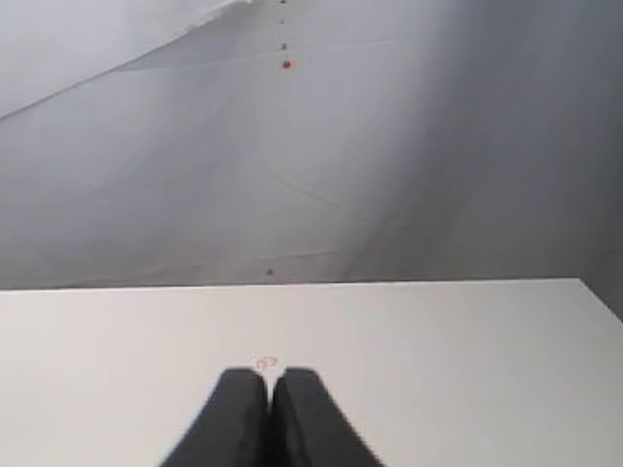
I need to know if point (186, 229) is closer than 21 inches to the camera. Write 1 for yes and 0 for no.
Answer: 0
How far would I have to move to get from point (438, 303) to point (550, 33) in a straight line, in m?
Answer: 0.445 meters
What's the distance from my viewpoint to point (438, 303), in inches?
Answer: 28.5 inches
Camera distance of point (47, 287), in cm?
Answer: 104.5 centimeters
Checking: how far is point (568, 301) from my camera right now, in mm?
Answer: 738 millimeters
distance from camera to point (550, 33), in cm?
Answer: 101.3 centimeters
